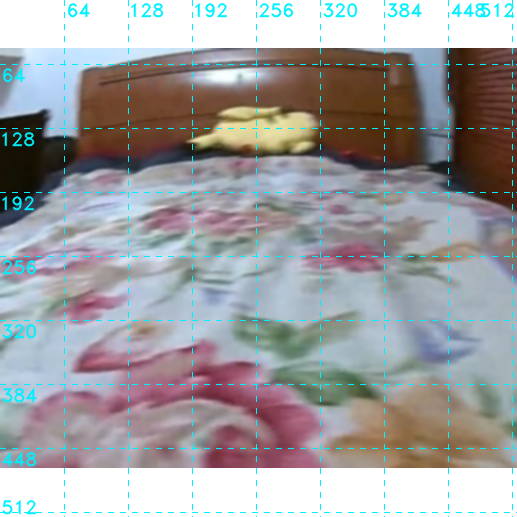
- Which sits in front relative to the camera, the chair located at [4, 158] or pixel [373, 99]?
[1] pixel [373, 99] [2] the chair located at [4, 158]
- [2] the chair located at [4, 158]
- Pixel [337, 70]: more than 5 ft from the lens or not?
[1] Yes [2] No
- [1] Yes
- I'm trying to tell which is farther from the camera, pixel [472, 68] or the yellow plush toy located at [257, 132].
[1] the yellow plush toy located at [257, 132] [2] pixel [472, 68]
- [1] the yellow plush toy located at [257, 132]
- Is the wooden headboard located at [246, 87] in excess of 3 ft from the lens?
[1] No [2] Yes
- [2] Yes
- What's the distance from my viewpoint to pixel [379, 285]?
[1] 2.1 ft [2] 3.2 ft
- [1] 2.1 ft
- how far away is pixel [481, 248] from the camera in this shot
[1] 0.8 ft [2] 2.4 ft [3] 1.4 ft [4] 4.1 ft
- [2] 2.4 ft
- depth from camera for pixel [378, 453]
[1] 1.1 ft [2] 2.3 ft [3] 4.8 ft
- [1] 1.1 ft
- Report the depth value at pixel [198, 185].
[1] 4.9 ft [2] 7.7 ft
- [1] 4.9 ft
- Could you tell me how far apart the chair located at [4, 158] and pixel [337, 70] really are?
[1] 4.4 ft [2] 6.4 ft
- [1] 4.4 ft
